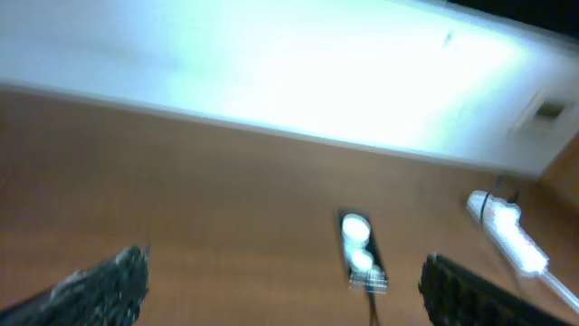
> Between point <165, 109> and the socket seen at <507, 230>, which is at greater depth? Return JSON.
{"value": "point <165, 109>"}
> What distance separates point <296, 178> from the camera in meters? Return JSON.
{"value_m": 0.663}
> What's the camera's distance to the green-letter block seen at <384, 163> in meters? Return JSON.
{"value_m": null}
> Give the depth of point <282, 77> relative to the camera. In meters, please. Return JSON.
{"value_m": 0.744}
